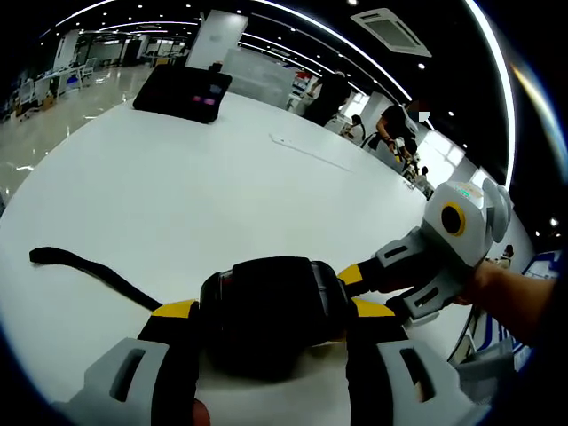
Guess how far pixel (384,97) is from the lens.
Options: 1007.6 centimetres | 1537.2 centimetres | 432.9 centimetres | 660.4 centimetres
432.9 centimetres
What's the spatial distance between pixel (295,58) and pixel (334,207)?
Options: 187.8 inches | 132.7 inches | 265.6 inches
265.6 inches
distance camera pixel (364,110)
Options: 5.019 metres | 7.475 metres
5.019 metres
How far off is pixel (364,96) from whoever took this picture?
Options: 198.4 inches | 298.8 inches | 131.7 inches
198.4 inches
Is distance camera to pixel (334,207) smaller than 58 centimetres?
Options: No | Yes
Yes
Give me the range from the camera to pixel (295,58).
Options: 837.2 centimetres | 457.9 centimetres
457.9 centimetres
